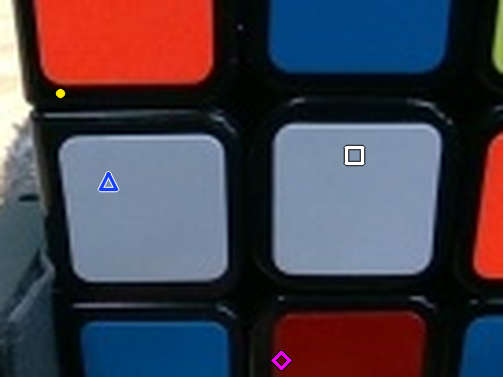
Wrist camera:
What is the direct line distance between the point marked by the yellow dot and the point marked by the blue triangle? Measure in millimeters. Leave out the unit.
10
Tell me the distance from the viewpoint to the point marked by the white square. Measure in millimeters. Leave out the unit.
78
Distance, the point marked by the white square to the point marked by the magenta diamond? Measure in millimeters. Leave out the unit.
25
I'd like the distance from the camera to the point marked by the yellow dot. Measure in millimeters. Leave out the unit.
76
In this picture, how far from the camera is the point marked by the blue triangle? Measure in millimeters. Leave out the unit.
80
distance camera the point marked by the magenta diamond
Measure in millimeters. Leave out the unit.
86
